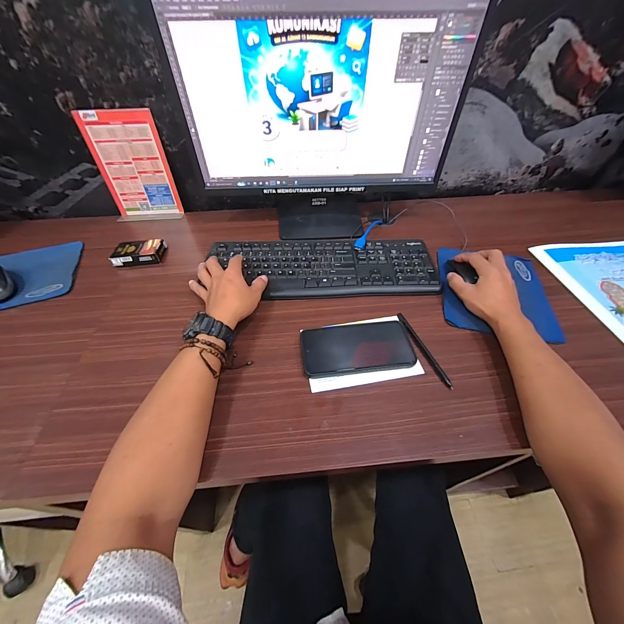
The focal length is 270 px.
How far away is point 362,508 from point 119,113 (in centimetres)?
122.7

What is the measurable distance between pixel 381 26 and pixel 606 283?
57.6cm

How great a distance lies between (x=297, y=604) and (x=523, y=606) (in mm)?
824

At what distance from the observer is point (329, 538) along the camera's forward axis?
0.505 m

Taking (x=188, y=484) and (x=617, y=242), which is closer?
(x=188, y=484)

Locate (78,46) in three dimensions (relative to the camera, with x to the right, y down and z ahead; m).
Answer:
(-0.409, -0.464, 0.477)

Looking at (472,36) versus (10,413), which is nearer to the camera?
(10,413)

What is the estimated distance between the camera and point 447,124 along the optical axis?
0.504 meters

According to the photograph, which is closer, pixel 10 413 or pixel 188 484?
pixel 188 484

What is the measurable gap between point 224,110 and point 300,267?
0.302m

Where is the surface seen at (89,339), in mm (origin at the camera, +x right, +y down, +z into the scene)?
(-353, 43, 434)

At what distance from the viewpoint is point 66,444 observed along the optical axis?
33.4cm

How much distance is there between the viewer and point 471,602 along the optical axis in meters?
0.428

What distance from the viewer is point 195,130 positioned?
49.6 centimetres

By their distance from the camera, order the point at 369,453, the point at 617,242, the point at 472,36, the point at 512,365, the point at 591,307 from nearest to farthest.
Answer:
the point at 369,453
the point at 512,365
the point at 472,36
the point at 591,307
the point at 617,242

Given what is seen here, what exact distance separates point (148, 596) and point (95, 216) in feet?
2.667

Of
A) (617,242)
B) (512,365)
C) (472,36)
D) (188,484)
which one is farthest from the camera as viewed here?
(617,242)

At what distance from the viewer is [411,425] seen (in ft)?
1.129

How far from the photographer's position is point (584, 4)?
492 millimetres

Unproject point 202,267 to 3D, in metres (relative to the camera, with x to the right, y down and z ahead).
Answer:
(-0.188, -0.077, 0.469)

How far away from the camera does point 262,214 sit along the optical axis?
0.680 m

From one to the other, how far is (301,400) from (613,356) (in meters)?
0.480

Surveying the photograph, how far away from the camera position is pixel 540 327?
1.480 feet
